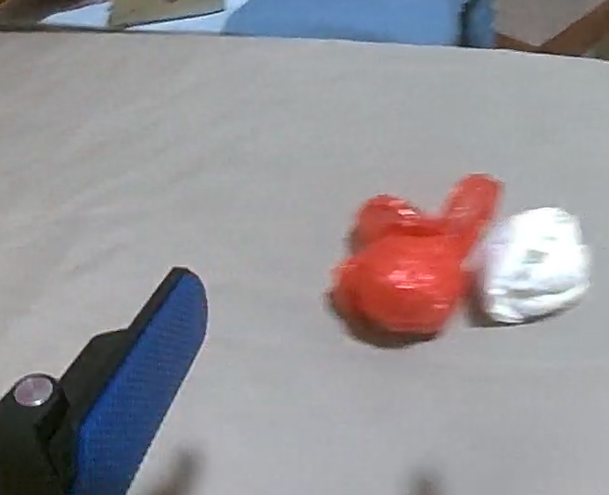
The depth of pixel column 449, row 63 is 44.3 cm.
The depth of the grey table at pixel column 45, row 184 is 37.4 cm.
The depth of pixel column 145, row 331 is 10.2 cm.
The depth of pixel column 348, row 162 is 36.7 cm.
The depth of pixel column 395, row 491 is 22.1 cm.
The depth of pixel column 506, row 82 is 41.8 cm.
